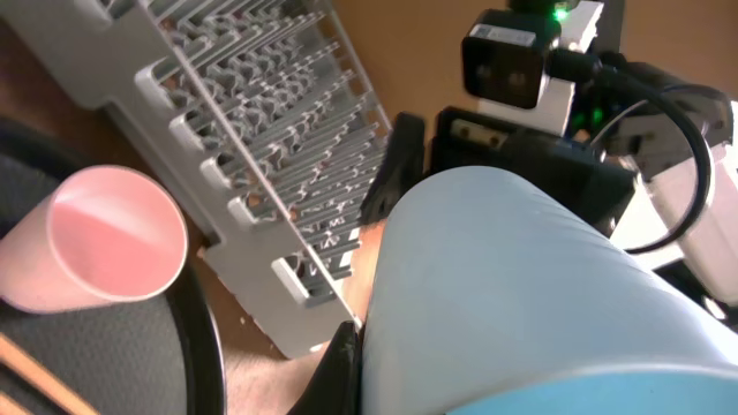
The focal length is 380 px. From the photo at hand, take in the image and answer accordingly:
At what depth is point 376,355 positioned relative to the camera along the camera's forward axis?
0.237ft

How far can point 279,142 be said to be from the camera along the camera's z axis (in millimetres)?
529

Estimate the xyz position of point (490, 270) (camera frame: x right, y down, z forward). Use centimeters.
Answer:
(2.4, 1.2, 7.4)

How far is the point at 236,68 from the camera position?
0.497m

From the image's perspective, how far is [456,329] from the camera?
0.213 ft

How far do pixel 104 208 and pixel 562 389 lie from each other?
251 millimetres

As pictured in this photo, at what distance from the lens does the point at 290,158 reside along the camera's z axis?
54.2cm

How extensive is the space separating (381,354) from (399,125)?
0.187 metres

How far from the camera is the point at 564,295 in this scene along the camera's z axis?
63 millimetres

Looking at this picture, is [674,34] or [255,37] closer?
[255,37]

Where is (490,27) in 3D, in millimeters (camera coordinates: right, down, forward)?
(62, -93, 189)

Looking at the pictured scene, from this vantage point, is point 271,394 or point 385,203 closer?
point 385,203

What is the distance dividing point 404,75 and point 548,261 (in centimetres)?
77.0

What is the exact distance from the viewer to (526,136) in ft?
0.690

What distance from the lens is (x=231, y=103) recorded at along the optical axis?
464mm

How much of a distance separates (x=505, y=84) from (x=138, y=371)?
1.032 ft

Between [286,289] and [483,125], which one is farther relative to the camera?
[286,289]
